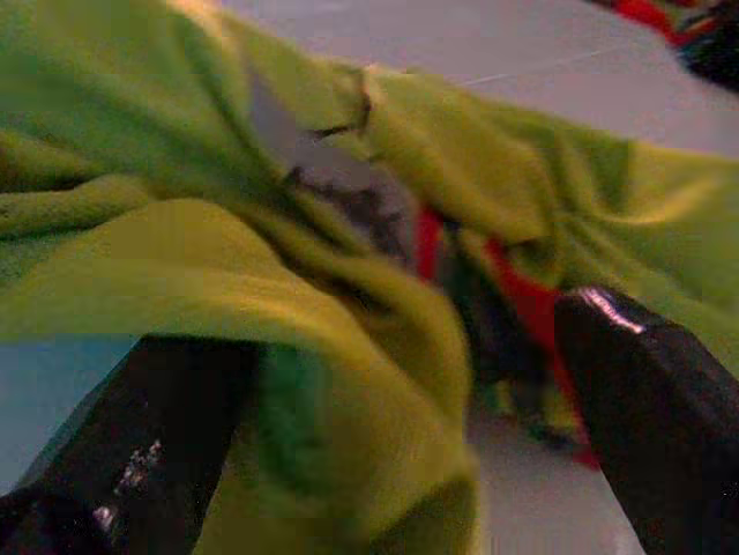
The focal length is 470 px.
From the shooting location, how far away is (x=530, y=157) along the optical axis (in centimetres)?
15.6

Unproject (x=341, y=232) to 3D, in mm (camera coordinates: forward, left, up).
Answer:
(104, 6, 9)

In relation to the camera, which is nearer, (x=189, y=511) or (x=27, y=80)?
(x=189, y=511)

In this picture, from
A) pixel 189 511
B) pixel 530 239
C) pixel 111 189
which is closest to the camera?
pixel 189 511

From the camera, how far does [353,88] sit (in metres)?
0.13

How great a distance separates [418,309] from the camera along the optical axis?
9.2 centimetres

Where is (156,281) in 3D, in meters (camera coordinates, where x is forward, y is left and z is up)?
(0.066, 0.030, -0.001)

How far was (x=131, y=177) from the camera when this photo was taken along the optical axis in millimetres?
91

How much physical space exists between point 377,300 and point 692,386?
54 mm

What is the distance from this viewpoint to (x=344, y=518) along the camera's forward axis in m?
0.07

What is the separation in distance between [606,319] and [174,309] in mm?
69

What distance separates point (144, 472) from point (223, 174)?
61mm

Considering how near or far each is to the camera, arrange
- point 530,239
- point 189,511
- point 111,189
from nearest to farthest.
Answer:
point 189,511 < point 111,189 < point 530,239

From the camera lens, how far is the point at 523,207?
5.75 inches

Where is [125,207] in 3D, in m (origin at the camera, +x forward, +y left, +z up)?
(0.086, 0.044, 0.012)

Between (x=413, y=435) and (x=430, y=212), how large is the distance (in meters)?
0.07

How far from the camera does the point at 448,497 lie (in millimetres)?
74

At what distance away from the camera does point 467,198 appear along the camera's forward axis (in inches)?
5.25

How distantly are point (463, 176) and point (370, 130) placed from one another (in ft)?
0.10

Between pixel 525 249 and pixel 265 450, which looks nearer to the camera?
pixel 265 450

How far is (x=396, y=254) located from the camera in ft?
0.36

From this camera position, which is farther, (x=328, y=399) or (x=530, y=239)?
(x=530, y=239)
